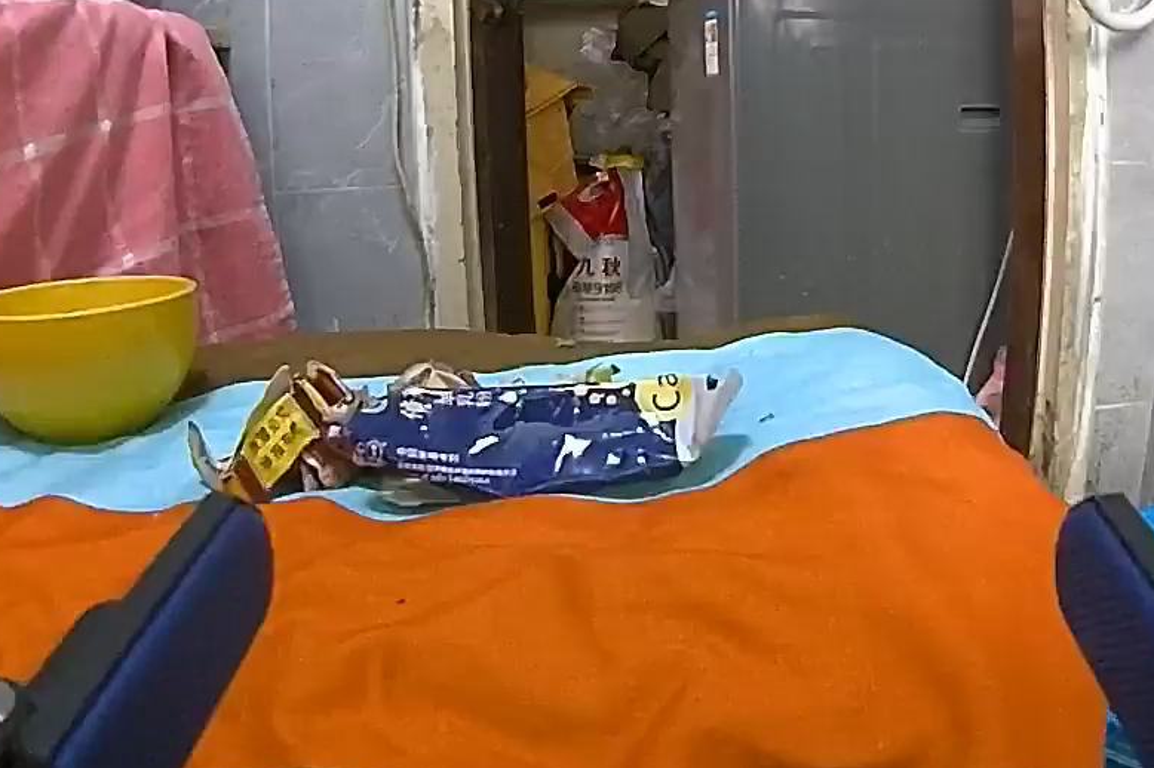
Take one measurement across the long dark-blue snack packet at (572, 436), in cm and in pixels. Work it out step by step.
True size ~ 13.1 cm
Opposite edges: (346, 443), (712, 432)
Apparent size = sqrt((712 - 346)**2 + (443 - 432)**2) = 366 px
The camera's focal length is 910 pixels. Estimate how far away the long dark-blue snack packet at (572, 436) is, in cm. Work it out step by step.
Depth = focal length * true size / apparent size = 910 * 13.1 / 366 = 32.6 cm
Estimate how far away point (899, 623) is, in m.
0.21
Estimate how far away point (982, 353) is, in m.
1.33
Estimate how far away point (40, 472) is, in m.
0.32
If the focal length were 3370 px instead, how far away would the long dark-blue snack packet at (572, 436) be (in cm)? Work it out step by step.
Depth = focal length * true size / apparent size = 3370 * 13.1 / 366 = 120.6 cm
